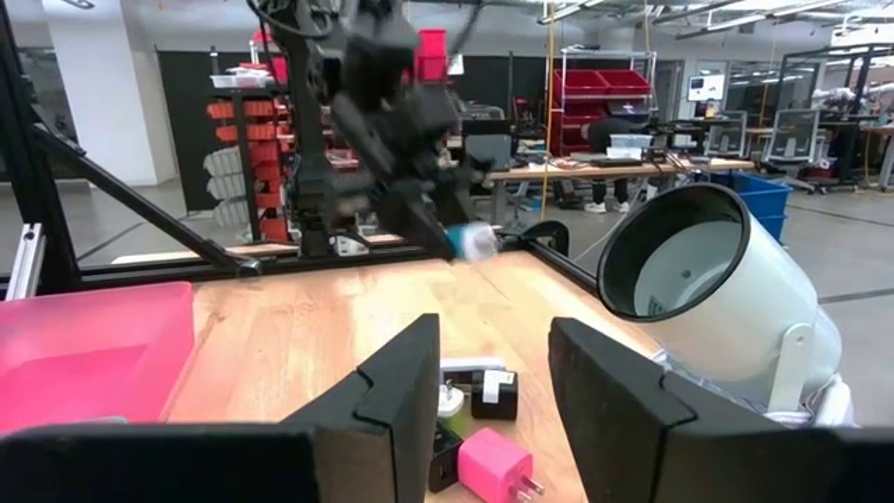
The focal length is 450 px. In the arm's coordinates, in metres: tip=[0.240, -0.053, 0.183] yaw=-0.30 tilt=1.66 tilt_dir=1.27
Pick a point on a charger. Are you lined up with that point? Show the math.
Charger: pixel (468, 242)
Going straight down, the gripper lands: below the picture
Gap right in the picture ≈ 0.006 m
Gap up in the picture ≈ 0.269 m
Picture right, in the arm's axes = (cos(yaw), sin(yaw)) = (cos(-0.30), sin(-0.30)) = (0.955, -0.296)
Picture up, in the arm's axes = (-sin(yaw), cos(yaw)) = (0.296, 0.955)
Move = gap right * picture right + gap up * picture up = 0.006 * (0.955, -0.296) + 0.269 * (0.296, 0.955) = (0.085, 0.255) m
Goal = tip + move = (0.240, -0.053) + (0.085, 0.255) = (0.325, 0.202) m
Distance to move = sqrt(0.085^2 + 0.255^2) = 0.269 m
Lined up (within 0.02 m)? 0.269 >= 0.02, so no
